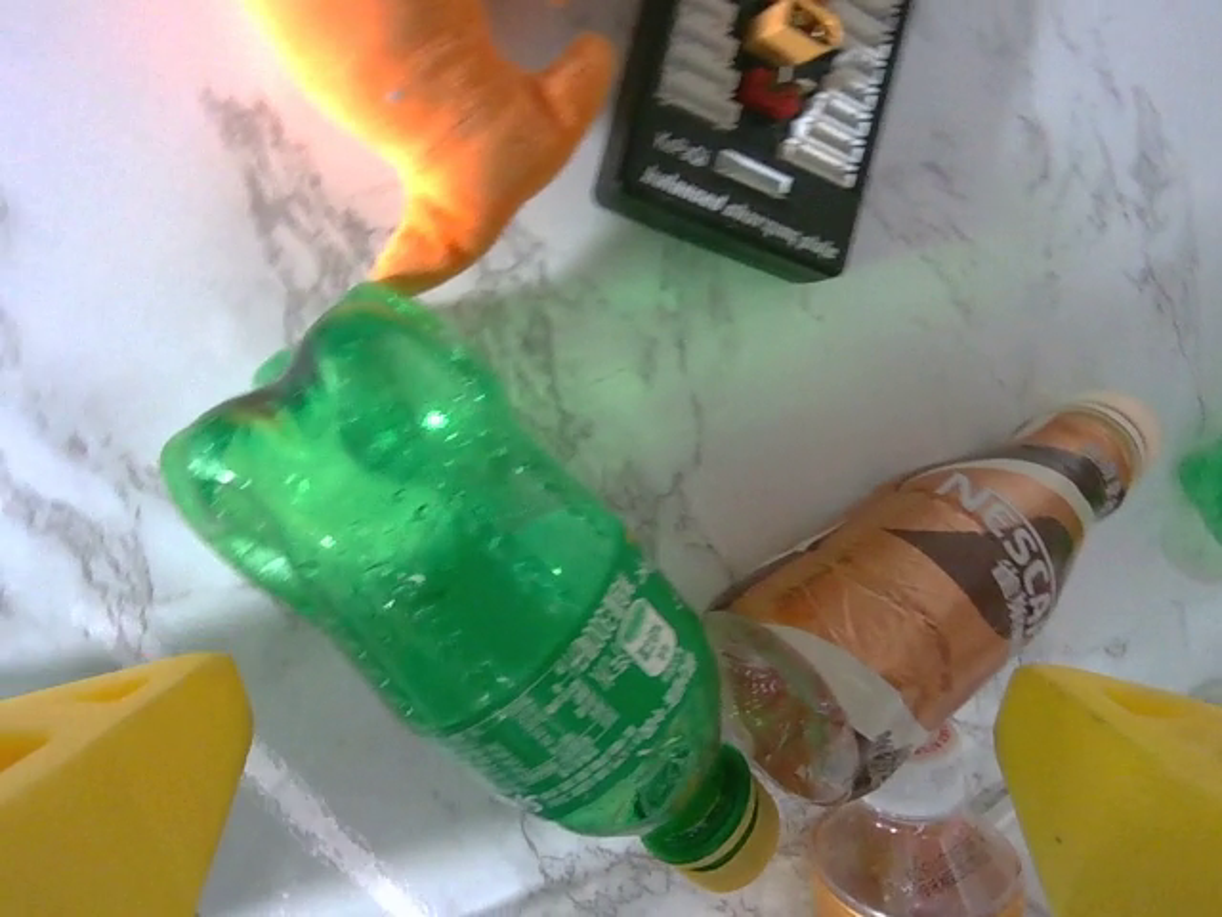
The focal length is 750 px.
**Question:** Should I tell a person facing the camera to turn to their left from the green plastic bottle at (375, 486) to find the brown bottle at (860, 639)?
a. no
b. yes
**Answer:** b.

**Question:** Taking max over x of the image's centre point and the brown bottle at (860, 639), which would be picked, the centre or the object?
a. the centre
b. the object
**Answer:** b.

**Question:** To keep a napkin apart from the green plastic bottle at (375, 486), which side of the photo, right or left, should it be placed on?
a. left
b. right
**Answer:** b.

